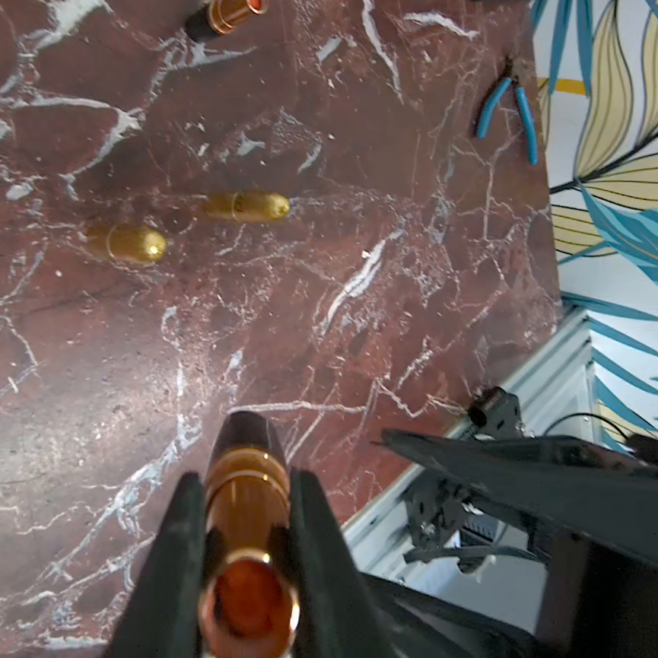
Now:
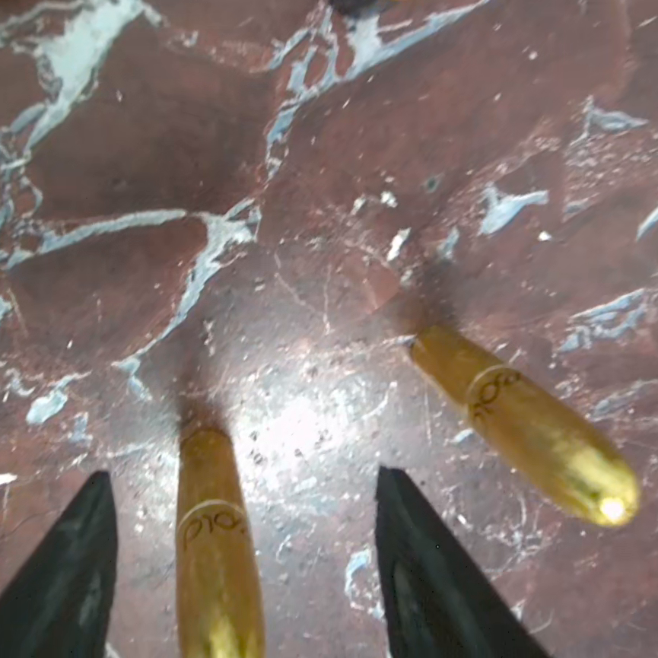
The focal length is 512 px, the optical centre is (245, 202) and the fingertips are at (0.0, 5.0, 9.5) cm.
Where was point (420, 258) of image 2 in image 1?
[211, 158]
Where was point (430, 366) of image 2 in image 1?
[213, 210]
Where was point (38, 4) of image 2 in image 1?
out of view
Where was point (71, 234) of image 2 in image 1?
[50, 100]
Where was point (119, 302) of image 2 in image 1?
[68, 142]
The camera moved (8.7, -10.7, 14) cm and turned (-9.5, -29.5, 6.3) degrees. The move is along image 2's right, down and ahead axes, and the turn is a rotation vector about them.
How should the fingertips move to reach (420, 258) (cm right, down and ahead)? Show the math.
Match in image 1: (211, 158)
Lens distortion: small
With the camera's turn undone = (211, 158) rotated by (9.5, 29.5, -6.3) degrees = (484, 48)
Shift in y = 48 - 258 = -210 px
Pixels from centre = 48 - 202 = -154 px
Depth = (focal length * move down - pixels from centre * move ahead) / shift = (512 * (-10.7) - (-154) * 14) / (-210) = (-5478.4 - (-2156)) / (-210) = -3322.4 / (-210) = 15.8 cm
Right of the camera = (x - centre x) * depth / focal length = (420 - 245) * 15.8 / 512 = 5.4 cm
Down from the camera = (y - centre y) * depth / focal length = (258 - 202) * 15.8 / 512 = 1.7 cm
From the fingertips = (right, down, depth) - fingertips = (5.4, 1.7, 15.8) - (0.0, 5.0, 9.5) = (5.4, -3.3, 6.3) cm
Between the fingers? no
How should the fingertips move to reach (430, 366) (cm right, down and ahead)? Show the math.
Match in image 1: (213, 210)
Lens distortion: small
With the camera's turn undone = (213, 210) rotated by (9.5, 29.5, -6.3) degrees = (491, 107)
Shift in y = 107 - 366 = -259 px
Pixels from centre = 107 - 202 = -95 px
Depth = (focal length * move down - pixels from centre * move ahead) / shift = (512 * (-10.7) - (-95) * 14) / (-259) = (-5478.4 - (-1330)) / (-259) = -4148.4 / (-259) = 16.0 cm
Right of the camera ≈ 5.8 cm
Down from the camera ≈ 4.8 cm
From the fingertips = (right, down, depth) - fingertips = (5.8, 4.8, 16.0) - (0.0, 5.0, 9.5) = (5.8, -0.2, 6.5) cm
Between the fingers? no
